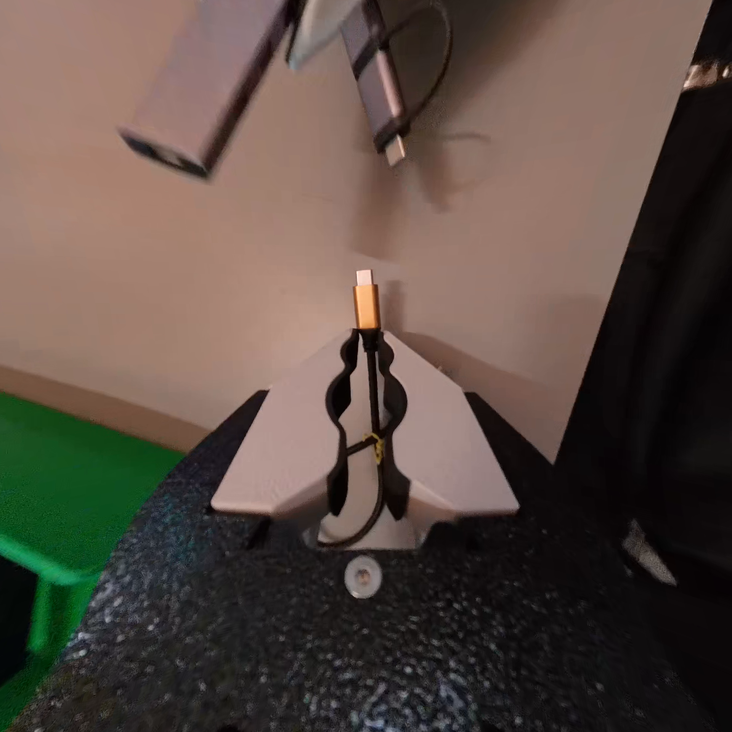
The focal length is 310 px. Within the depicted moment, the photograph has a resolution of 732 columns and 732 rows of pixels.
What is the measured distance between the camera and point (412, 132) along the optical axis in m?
0.167

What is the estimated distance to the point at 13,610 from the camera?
0.678ft

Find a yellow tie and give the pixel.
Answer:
[378, 444]

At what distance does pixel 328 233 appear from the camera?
179 millimetres

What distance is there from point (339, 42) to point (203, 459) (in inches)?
8.82

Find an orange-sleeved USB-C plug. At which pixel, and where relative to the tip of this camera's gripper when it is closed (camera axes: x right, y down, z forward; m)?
[366,303], offset (0.000, -0.015, -0.007)

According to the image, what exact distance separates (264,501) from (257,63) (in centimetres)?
11.3

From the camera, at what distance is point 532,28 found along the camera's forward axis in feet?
0.503

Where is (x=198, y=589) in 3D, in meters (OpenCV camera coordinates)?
(-0.026, 0.035, 0.048)

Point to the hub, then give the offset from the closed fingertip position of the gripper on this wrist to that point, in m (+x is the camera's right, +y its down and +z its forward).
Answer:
(206, 91), offset (-0.041, -0.055, -0.075)

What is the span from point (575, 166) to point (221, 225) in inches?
7.82

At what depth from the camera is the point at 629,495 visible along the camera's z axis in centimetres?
21.4

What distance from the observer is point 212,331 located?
196 millimetres

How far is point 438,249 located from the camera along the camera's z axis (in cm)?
16.9

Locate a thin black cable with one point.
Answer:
[372,392]

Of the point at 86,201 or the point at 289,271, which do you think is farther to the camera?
the point at 86,201

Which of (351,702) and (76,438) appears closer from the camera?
(351,702)

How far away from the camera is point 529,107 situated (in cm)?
15.6

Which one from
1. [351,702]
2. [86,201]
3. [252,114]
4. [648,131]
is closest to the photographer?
[351,702]

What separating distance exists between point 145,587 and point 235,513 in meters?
0.017

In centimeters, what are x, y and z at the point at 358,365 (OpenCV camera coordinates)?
(-0.4, 0.0, 18.1)
